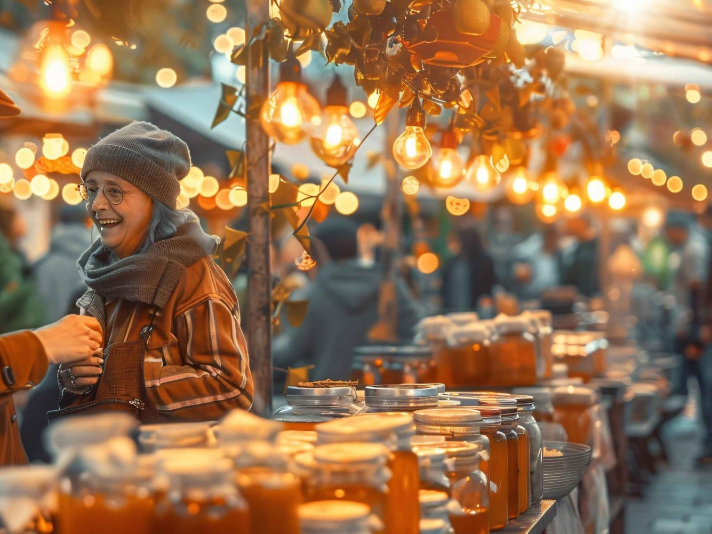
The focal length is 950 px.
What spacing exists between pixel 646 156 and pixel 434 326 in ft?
29.7

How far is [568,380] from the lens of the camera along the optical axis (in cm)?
409

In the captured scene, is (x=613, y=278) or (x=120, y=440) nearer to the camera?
(x=120, y=440)

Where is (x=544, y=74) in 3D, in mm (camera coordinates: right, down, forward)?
(904, -922, 4549)

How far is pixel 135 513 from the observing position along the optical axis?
122cm

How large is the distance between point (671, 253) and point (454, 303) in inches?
378

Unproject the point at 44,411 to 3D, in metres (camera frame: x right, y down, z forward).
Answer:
(-1.20, 0.55, 3.65)

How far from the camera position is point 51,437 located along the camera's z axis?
1.25 metres

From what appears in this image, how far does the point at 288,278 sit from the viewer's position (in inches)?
328

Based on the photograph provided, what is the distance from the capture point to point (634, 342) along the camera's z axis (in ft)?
25.9

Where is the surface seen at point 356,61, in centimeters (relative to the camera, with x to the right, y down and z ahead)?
(0, -56, 258)

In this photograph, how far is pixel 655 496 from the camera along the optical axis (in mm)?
6418

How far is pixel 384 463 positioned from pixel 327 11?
42.4 inches

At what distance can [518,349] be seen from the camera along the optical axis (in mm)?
3849

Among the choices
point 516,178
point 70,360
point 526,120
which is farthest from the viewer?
point 516,178

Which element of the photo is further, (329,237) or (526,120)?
(329,237)

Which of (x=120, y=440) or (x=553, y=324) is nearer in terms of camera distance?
(x=120, y=440)

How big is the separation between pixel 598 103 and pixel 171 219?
4942 mm

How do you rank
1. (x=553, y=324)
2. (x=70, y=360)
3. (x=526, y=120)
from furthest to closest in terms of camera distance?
(x=553, y=324) > (x=526, y=120) > (x=70, y=360)

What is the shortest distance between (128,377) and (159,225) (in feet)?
1.34

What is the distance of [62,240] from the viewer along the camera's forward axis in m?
6.19

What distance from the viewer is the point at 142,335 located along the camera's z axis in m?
2.32

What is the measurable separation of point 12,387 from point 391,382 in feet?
6.76
